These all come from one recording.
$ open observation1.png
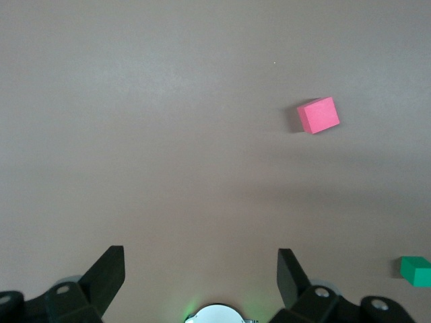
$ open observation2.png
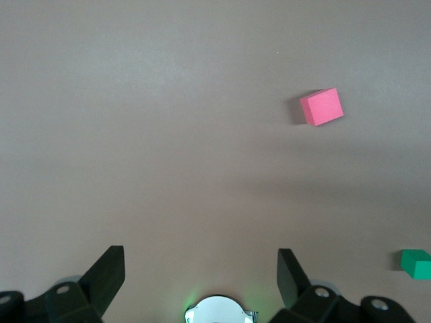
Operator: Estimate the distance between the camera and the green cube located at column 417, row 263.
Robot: Around 60.7 centimeters.
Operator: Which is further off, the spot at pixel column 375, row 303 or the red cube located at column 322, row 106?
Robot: The red cube located at column 322, row 106.
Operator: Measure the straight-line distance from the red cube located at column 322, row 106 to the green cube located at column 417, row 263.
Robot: Around 44.1 centimeters.
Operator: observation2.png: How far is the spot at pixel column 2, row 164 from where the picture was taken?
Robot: Around 66.5 centimeters.
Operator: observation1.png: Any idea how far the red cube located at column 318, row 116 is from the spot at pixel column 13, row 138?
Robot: Around 73.4 centimeters.
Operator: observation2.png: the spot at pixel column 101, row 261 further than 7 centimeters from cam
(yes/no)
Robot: Yes.
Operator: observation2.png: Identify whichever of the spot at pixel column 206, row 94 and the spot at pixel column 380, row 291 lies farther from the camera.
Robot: The spot at pixel column 380, row 291.
